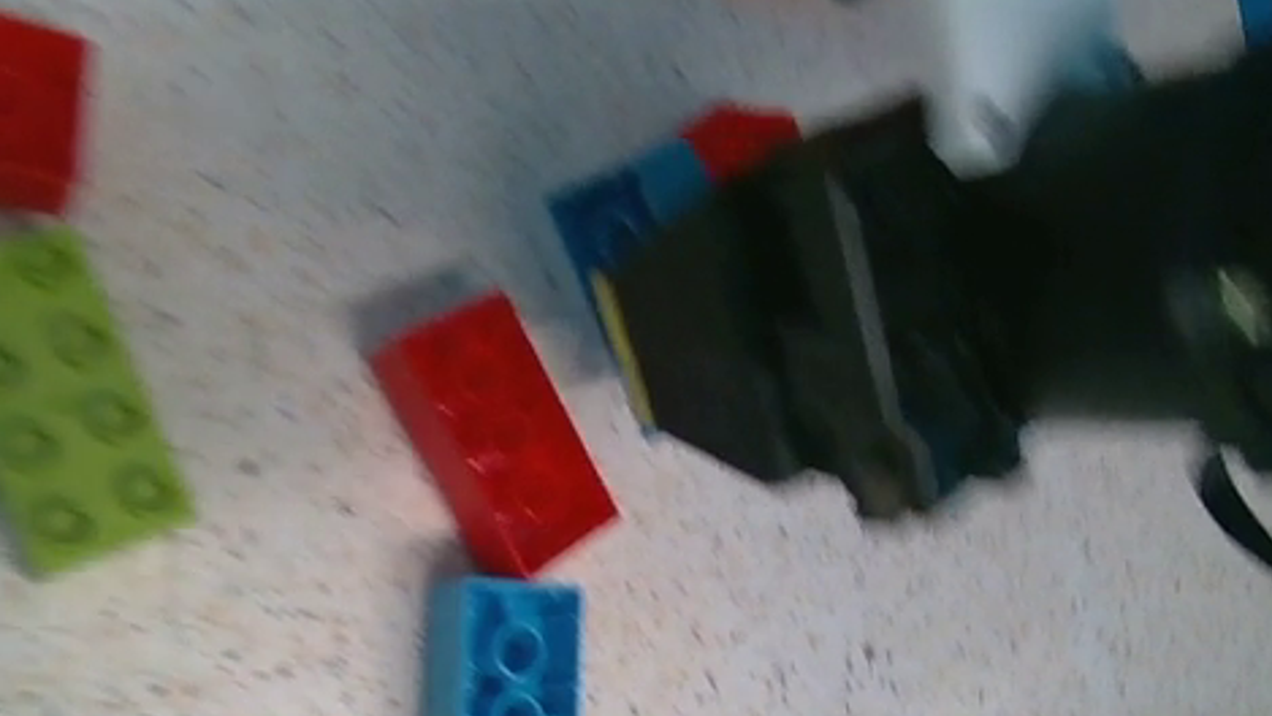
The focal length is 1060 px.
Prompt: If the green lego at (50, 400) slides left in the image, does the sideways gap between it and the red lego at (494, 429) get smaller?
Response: No

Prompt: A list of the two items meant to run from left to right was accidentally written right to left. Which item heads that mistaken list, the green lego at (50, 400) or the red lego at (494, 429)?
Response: The red lego

